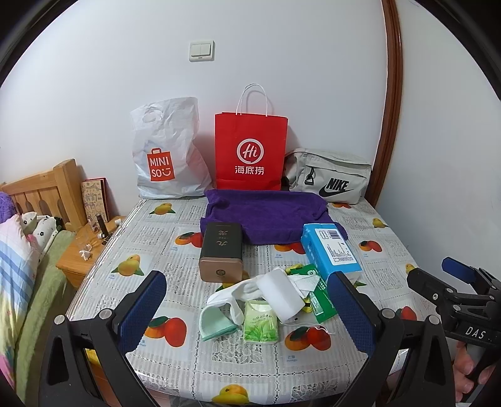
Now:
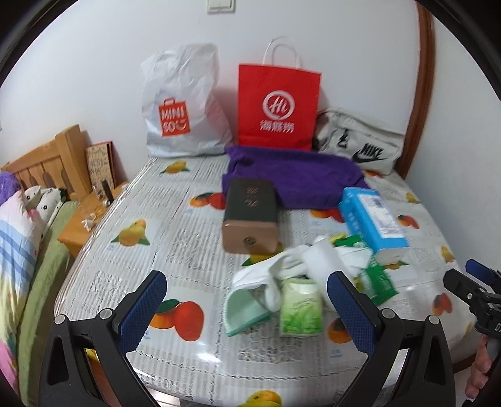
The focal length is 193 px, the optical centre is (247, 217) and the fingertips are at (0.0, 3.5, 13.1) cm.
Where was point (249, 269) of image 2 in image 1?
[219, 293]
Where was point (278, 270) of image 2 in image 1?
[241, 294]
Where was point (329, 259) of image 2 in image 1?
[278, 285]
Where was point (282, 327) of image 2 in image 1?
[245, 336]
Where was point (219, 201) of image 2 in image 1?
[199, 240]
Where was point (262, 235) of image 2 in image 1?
[230, 268]
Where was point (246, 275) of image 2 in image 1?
[215, 297]
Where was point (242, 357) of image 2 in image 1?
[215, 358]
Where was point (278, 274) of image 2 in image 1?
[241, 296]
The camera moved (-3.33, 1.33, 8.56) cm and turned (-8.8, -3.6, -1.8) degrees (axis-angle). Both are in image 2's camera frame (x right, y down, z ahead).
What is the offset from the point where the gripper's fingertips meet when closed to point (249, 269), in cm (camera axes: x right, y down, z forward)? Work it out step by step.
In image 1: (219, 293)
Lens distortion: too large to triangulate
Depth ~ 22.4 cm
Right of the camera ~ 0.3 cm
Down from the camera ~ 6.2 cm
From the fingertips = (right, down, depth) - fingertips = (0.3, 6.2, 22.4) - (0.0, 3.5, 13.1) = (0.3, 2.7, 9.3) cm
Is that point where the fingertips would close? no
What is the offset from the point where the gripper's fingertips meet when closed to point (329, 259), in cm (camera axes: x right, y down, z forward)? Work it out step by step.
In image 1: (278, 285)
Lens distortion: too large to triangulate
Depth ~ 21.4 cm
Right of the camera ~ 9.9 cm
Down from the camera ~ 5.1 cm
From the fingertips = (right, down, depth) - fingertips = (9.9, 5.1, 21.4) - (0.0, 3.5, 13.1) = (9.9, 1.6, 8.3) cm
Is that point where the fingertips would close? no
